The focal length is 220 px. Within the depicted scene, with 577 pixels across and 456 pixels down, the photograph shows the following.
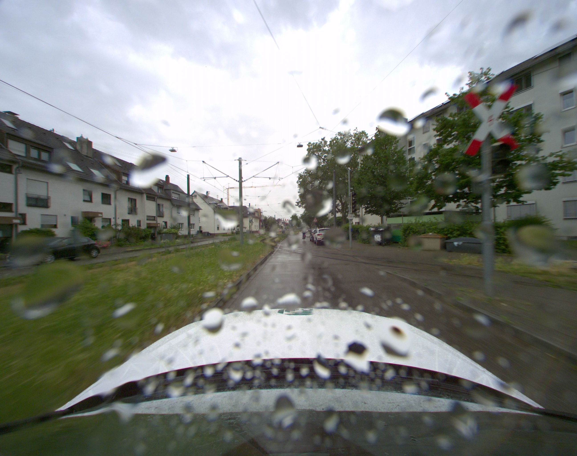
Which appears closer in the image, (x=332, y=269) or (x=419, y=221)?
(x=332, y=269)

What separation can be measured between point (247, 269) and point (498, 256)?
1065cm

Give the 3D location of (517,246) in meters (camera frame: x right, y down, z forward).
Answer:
(10.27, 0.89, 9.88)

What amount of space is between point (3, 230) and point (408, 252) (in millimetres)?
27365

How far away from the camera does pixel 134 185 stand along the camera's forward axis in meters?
29.0

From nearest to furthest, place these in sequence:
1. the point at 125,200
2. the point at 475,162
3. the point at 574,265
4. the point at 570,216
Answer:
the point at 574,265 → the point at 475,162 → the point at 570,216 → the point at 125,200

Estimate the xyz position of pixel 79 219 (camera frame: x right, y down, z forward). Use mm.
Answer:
(-20801, -651, 21106)

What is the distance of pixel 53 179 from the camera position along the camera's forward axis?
18969 millimetres

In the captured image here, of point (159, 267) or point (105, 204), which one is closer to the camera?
point (159, 267)

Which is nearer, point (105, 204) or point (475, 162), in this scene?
point (475, 162)

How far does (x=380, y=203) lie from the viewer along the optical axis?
19.2m

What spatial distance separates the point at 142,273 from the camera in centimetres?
580

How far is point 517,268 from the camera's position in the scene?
6.94 metres

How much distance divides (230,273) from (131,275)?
250cm

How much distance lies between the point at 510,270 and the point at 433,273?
8.43 ft

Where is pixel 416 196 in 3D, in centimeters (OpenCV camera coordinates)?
(927, -220, 1617)

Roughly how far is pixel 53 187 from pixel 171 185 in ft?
85.5

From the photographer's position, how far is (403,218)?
55.2ft

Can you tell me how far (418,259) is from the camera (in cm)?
938

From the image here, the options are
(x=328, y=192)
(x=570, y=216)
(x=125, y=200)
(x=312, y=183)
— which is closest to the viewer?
(x=570, y=216)

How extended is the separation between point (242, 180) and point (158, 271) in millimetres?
11986

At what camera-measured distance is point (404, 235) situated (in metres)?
14.2

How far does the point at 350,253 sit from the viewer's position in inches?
490
